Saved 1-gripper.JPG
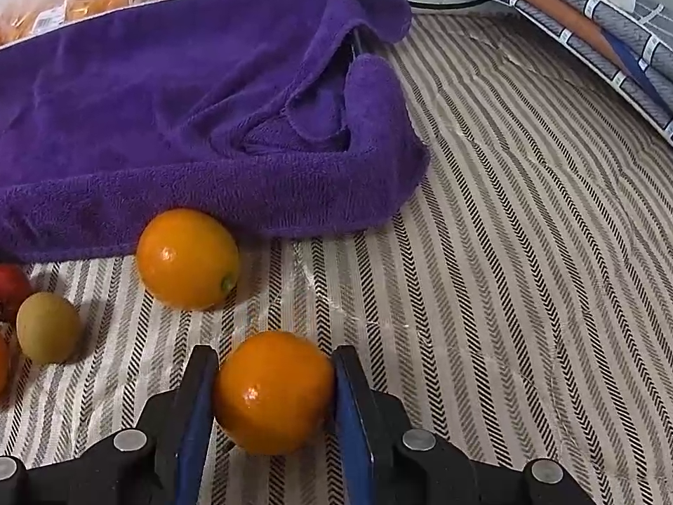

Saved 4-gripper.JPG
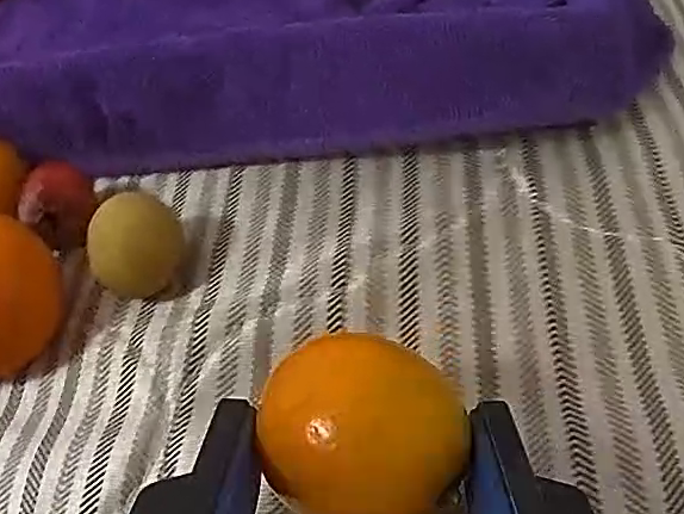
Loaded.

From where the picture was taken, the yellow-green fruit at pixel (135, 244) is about 6.5 inches away.
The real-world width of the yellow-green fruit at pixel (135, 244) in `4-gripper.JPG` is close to 1.0 inches.
